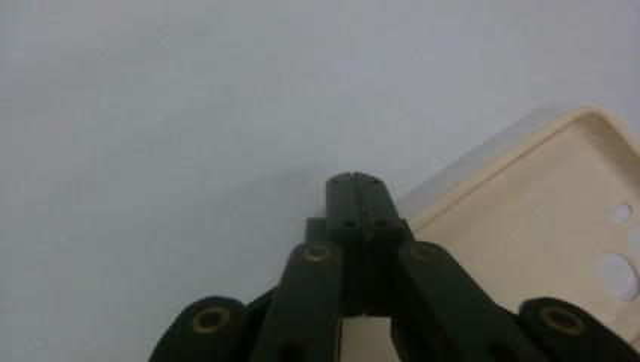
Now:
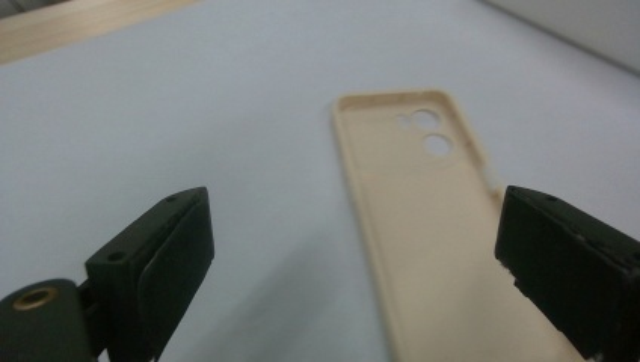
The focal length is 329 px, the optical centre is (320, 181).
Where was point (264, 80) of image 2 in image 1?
[414, 85]
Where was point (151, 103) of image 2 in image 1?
[239, 106]
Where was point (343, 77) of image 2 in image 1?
[530, 96]
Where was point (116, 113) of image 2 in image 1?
[185, 120]
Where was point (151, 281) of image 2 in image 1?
on the gripper
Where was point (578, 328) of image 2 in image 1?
on the gripper
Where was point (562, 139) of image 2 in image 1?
out of view
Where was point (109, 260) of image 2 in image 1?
on the gripper
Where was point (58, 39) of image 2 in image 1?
out of view
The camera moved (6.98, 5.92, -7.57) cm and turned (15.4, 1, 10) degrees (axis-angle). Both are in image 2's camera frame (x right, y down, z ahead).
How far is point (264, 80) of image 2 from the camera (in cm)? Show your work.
Same point in image 1: (414, 85)
Lens distortion: small
Without the rotation = (414, 85) rotated by (-15.4, -1, -10) degrees = (394, 162)
Disparity in x = 394 - 264 = 130 px
Pixels from centre = 394 - 320 = 74 px
Depth = (focal length * move right - pixels from centre * move ahead) / disparity = (329 * 6.98 - 74 * (-7.57)) / 130 = (2296.42 - (-560.18)) / 130 = 2856.6 / 130 = 22.0 cm
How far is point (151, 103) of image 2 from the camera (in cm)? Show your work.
Same point in image 1: (239, 106)
Lens distortion: small
Without the rotation = (239, 106) rotated by (-15.4, -1, -10) degrees = (230, 211)
Disparity in y = 211 - 103 = 108 px
Pixels from centre = 211 - 181 = 30 px
Depth = (focal length * move down - pixels from centre * move ahead) / disparity = (329 * 5.92 - 30 * (-7.57)) / 108 = (1947.68 - (-227.1)) / 108 = 2174.78 / 108 = 20.1 cm
